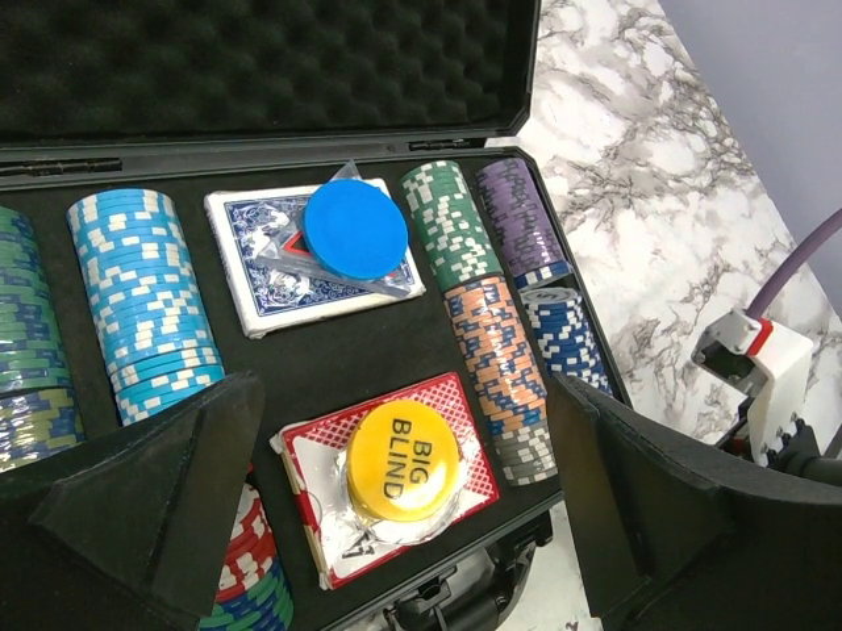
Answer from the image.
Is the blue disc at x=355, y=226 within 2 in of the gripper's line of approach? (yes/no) yes
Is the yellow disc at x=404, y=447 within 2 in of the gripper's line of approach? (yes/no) no
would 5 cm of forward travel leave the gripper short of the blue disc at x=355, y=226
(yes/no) yes
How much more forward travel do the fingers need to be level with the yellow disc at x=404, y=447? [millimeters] 16
